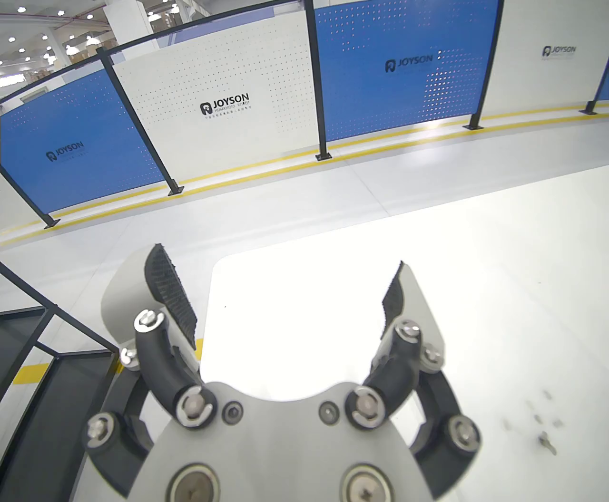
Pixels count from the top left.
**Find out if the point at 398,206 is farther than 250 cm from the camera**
no

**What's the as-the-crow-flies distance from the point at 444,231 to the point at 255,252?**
32.7 cm or so.

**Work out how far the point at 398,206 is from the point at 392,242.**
About 118.5 cm.

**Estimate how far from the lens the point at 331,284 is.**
33.7 cm or so.

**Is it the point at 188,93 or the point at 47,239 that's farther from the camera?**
The point at 47,239.

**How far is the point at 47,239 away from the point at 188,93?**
About 186.5 cm apart.

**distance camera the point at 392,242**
Depth: 37.8 cm.

